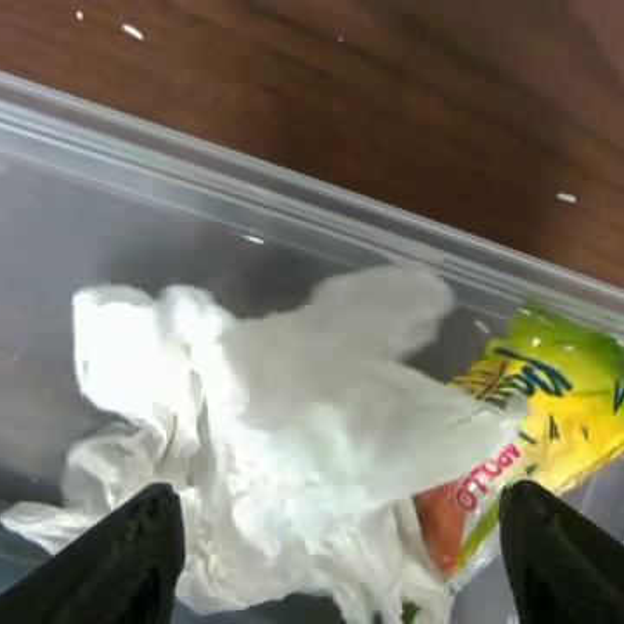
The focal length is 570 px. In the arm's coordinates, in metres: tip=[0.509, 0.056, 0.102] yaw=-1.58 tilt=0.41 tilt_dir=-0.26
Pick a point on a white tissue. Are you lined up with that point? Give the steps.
White tissue: at (295, 432)
Going straight down, the gripper lands at: (311, 429)
Gap right in the image ≈ -0.004 m
Gap up in the image ≈ -0.001 m
Image right, in the arm's axes = (cos(yaw), sin(yaw)) = (cos(-1.58), sin(-1.58)) = (-0.009, -1.000)
Image up, in the arm's axes = (-sin(yaw), cos(yaw)) = (1.000, -0.009)
Move = gap right × image right + gap up × image up = -0.004 × (-0.009, -1.000) + (-0.001) × (1.000, -0.009) = (-0.001, 0.004) m
Target = tip + move = (0.509, 0.056) + (-0.001, 0.004) = (0.508, 0.060) m
Distance to move = √((-0.001)² + 0.004²) = 0.004 m
Lined up (within 0.02 m)? 0.004 < 0.02, so yes
